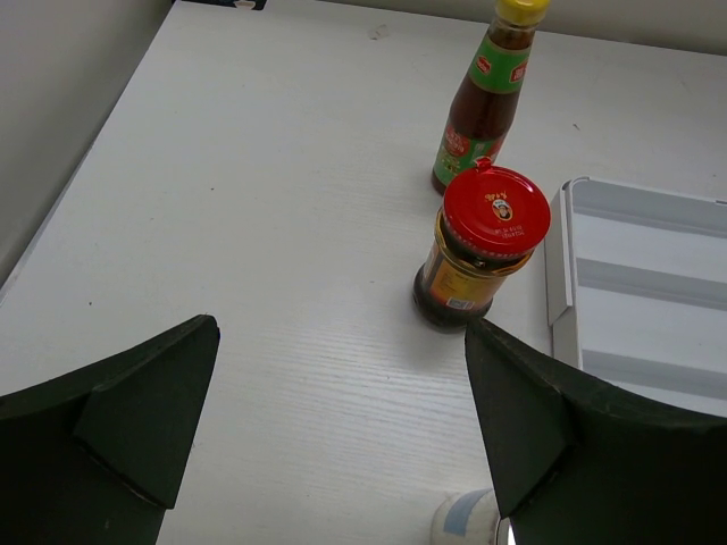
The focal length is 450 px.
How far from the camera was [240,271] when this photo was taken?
391mm

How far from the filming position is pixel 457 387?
0.351m

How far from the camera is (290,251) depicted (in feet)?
1.321

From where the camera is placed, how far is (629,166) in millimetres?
471

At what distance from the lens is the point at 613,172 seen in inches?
18.33

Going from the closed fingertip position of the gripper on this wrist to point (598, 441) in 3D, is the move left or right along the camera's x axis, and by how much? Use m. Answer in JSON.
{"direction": "right", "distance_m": 0.042}

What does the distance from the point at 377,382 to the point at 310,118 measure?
29.4cm

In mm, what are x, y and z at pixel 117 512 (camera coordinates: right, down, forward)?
(-49, 49, 91)

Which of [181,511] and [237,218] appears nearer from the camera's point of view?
[181,511]

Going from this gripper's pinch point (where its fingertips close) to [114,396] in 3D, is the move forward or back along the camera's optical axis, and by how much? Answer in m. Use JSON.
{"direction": "back", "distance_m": 0.060}

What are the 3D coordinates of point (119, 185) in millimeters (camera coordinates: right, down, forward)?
(-229, -89, 430)

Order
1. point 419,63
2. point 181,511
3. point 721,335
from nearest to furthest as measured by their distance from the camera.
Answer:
point 181,511, point 721,335, point 419,63

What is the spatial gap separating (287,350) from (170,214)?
0.580 ft

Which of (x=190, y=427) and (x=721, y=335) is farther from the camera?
(x=721, y=335)

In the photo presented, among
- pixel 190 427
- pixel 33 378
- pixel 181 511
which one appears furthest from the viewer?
pixel 33 378

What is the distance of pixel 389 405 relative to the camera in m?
0.342

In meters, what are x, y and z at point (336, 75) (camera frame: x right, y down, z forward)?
(-0.021, -0.235, 0.517)

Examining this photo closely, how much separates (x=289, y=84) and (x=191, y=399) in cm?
45.6

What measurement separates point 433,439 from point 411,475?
3.0 cm

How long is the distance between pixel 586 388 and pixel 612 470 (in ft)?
0.081

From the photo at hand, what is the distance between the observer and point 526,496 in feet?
0.310

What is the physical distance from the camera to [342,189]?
1.441 ft

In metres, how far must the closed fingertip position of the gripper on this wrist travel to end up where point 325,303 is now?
0.232

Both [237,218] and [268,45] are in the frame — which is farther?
[268,45]

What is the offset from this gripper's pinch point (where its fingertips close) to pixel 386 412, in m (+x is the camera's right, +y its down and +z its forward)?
(0.030, 0.087, 0.190)

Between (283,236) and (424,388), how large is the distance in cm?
18.3

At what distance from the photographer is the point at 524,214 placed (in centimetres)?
26.6
